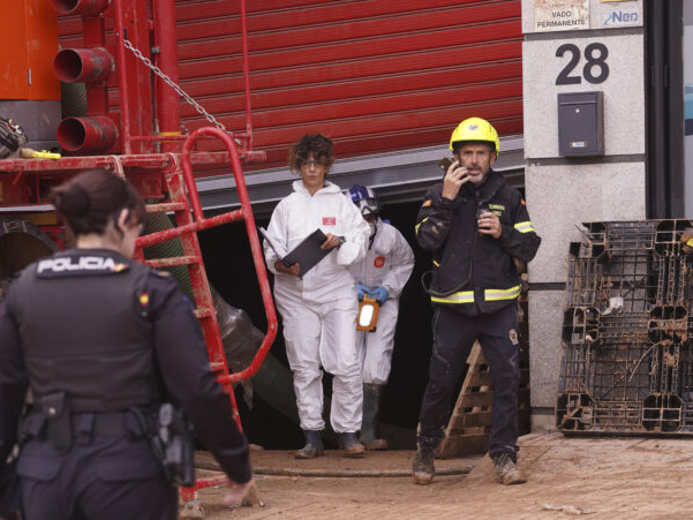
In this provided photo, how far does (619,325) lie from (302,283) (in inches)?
115

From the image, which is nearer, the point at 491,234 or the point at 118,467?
the point at 118,467

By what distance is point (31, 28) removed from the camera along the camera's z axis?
36.1 ft

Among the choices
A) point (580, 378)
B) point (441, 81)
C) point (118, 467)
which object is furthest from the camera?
point (441, 81)

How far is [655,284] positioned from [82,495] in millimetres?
7985

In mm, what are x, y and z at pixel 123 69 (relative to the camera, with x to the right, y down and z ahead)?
(-1131, -967, 11332)

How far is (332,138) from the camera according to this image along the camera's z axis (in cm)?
1733

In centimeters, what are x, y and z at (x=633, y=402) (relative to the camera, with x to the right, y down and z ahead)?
(168, 84, 1306)

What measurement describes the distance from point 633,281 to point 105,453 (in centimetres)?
791

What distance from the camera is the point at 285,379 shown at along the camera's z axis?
1808cm

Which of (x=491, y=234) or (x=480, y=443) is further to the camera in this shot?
(x=480, y=443)

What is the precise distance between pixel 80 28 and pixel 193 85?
238 centimetres

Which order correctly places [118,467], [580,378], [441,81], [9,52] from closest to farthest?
1. [118,467]
2. [9,52]
3. [580,378]
4. [441,81]

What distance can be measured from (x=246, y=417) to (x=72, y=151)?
10.1m

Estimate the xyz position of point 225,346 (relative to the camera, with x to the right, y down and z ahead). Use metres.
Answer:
(-0.92, 0.66, 16.90)

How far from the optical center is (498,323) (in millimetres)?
12113

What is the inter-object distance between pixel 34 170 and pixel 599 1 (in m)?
4.67

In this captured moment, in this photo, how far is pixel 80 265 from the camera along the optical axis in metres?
6.11

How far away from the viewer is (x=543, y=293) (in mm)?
14047

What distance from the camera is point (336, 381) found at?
15.6 meters

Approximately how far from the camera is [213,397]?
6178 millimetres

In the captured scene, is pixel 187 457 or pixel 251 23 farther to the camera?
pixel 251 23

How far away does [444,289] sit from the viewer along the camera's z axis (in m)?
12.2
